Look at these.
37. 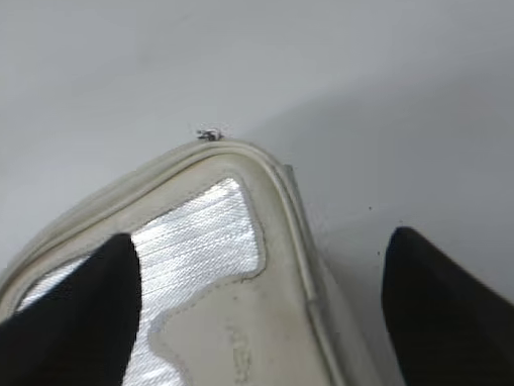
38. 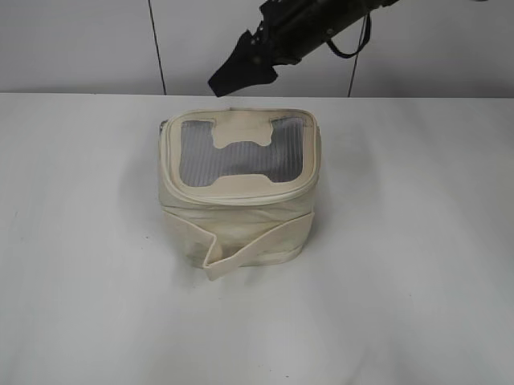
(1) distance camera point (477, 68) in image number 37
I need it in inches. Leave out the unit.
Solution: 13.5
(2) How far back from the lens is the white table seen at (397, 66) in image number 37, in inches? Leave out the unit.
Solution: 14.4
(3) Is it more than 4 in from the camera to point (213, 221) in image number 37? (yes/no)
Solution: Yes
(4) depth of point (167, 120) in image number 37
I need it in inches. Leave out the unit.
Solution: 16.0
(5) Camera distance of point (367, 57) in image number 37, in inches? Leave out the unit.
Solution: 14.8
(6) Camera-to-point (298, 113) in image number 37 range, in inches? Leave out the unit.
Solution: 14.8
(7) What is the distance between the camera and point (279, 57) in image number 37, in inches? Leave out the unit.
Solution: 15.7
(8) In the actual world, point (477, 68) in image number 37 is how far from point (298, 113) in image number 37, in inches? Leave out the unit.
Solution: 5.1
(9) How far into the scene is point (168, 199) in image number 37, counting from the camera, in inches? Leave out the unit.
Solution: 8.0
